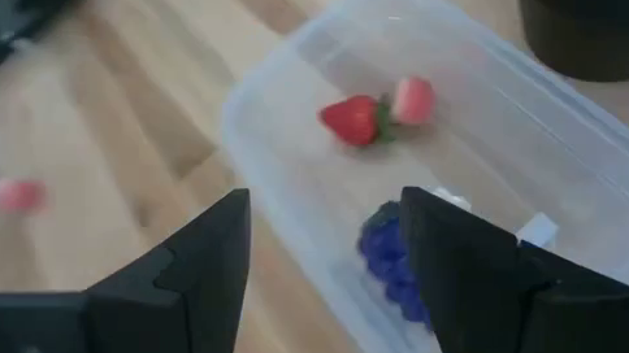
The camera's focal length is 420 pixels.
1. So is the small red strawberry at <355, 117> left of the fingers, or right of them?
From what I can see, right.
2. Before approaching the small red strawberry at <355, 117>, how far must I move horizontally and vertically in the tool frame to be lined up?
Go 3.0 centimetres to the right and 2.4 centimetres down.
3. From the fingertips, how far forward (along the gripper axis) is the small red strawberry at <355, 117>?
About 13.9 centimetres.
